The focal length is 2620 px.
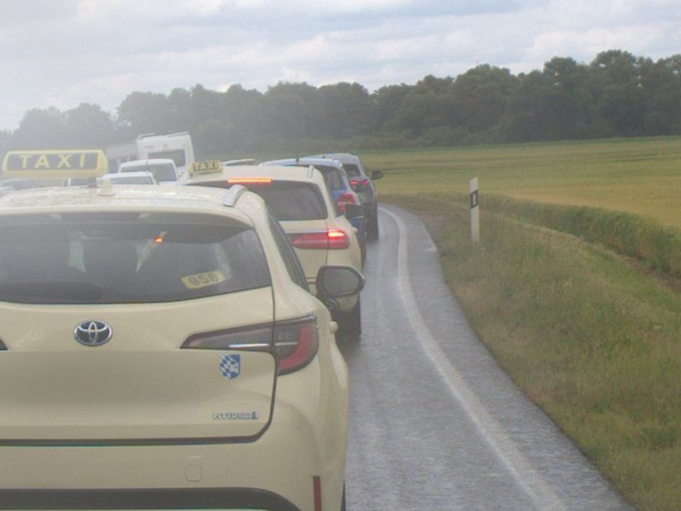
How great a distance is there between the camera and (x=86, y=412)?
8702 mm

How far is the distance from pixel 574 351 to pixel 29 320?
11965 mm

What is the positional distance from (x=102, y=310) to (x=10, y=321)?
325 millimetres

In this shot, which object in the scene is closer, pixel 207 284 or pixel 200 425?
pixel 200 425

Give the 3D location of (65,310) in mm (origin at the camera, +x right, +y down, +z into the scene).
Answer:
(-920, 184, 8757)

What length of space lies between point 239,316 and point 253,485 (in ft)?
1.92

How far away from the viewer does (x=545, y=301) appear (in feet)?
83.5

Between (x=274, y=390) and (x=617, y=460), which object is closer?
(x=274, y=390)

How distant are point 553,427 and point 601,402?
127 cm

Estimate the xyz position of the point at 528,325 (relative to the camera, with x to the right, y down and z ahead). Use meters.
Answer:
(1.66, 0.62, 23.33)

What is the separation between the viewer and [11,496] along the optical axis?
8663 mm

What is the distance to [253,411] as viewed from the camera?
877 cm

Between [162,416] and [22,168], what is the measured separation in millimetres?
1682

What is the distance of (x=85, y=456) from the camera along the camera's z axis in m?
8.69

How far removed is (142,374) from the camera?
8.69 meters

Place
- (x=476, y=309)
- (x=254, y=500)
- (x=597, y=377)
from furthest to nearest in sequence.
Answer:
(x=476, y=309)
(x=597, y=377)
(x=254, y=500)

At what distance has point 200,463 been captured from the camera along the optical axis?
8769 mm

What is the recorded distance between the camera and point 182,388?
8785 millimetres

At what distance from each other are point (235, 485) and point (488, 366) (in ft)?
35.5

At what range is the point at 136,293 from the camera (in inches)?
374

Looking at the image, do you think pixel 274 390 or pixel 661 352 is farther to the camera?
pixel 661 352

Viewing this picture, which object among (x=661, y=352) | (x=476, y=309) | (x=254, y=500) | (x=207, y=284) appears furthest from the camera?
(x=476, y=309)

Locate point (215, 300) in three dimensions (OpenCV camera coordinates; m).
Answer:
(-0.42, 0.15, 8.83)
